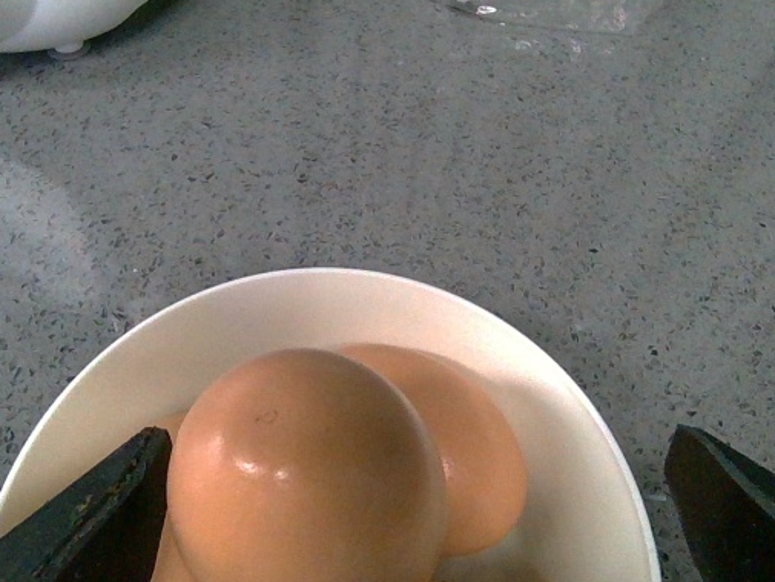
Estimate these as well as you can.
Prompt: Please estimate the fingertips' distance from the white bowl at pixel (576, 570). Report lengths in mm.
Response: 44 millimetres

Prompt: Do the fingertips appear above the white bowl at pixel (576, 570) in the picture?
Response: yes

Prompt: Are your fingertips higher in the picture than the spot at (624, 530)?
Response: yes

